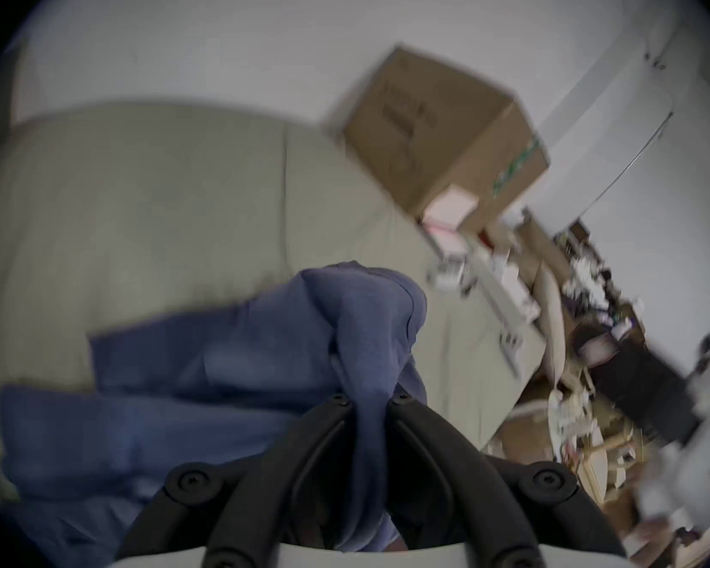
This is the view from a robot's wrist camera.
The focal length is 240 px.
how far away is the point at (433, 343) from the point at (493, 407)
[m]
0.187m
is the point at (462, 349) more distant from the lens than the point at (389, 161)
no
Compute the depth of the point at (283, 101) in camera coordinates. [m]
0.731m
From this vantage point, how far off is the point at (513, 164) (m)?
0.633m
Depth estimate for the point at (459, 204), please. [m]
0.727m
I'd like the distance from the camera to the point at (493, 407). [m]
0.378m
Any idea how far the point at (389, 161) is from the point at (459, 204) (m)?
0.275m
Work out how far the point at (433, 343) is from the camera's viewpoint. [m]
0.406m
